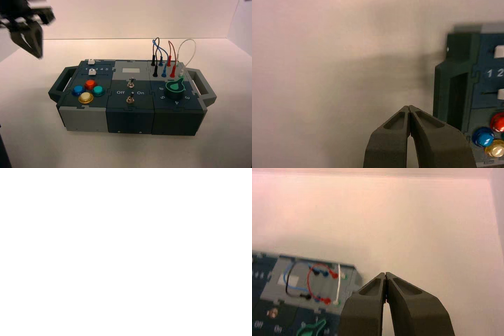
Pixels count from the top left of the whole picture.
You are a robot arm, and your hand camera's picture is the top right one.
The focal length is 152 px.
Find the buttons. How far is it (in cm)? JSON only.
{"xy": [502, 121], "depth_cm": 21.9}
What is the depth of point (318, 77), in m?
0.27
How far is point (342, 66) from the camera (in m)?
0.27
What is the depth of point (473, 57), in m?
0.20
